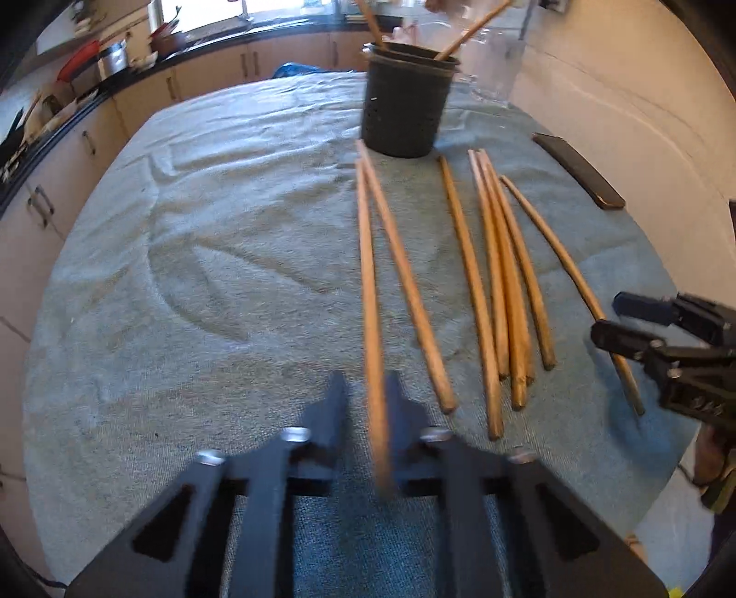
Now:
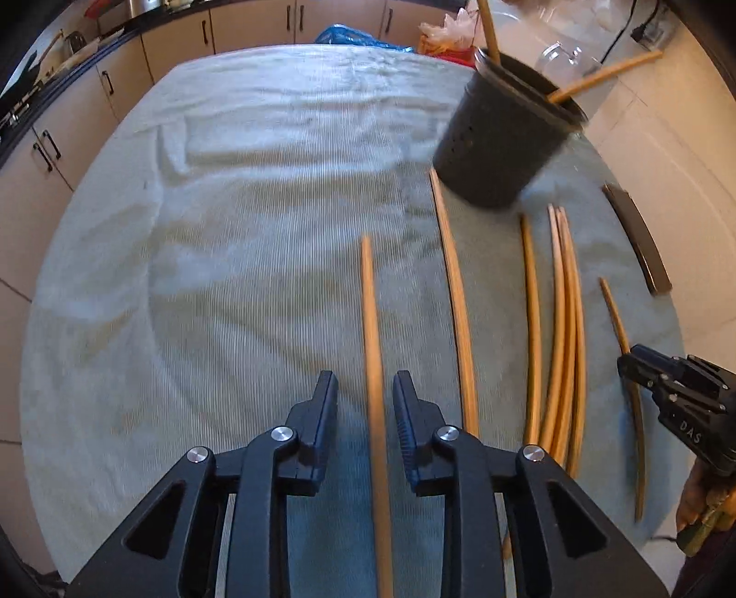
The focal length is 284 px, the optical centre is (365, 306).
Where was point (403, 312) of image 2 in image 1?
[339, 221]
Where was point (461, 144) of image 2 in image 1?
[372, 112]
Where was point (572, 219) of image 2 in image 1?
[495, 157]
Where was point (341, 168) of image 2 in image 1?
[289, 151]
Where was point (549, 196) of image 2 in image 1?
[470, 145]
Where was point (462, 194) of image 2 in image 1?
[385, 152]
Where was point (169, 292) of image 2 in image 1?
[164, 242]
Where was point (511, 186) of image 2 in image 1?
[418, 131]
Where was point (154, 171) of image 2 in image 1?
[149, 179]
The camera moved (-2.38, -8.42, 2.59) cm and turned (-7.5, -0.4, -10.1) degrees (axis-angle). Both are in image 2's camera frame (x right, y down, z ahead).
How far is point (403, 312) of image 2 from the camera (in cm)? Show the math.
Same point in image 1: (339, 221)
Lens distortion: small
Without the rotation = (339, 221) rotated by (7.5, 0.4, 10.1) degrees = (359, 176)
Disparity in y = 176 - 312 = -136 px
Pixels from centre = 176 - 306 = -130 px
Depth = (focal length * move down - pixels from centre * move ahead) / disparity = (284 * (-8.42) - (-130) * 2.59) / (-136) = (-2391.28 - (-336.7)) / (-136) = -2054.58 / (-136) = 15.1 cm
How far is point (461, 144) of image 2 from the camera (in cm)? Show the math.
Same point in image 1: (372, 112)
Lens distortion: too large to triangulate
Estimated depth ≈ 15.5 cm
